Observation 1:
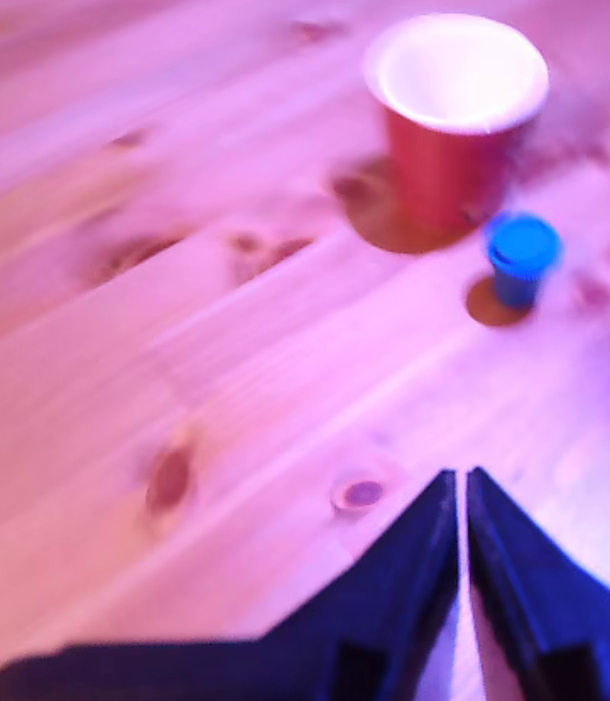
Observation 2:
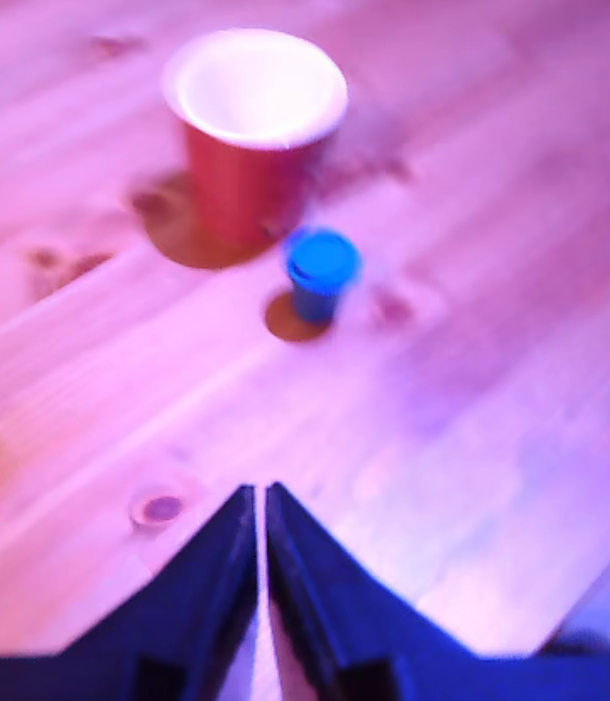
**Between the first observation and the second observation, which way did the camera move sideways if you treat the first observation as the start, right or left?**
right

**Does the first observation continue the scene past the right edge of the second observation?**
no

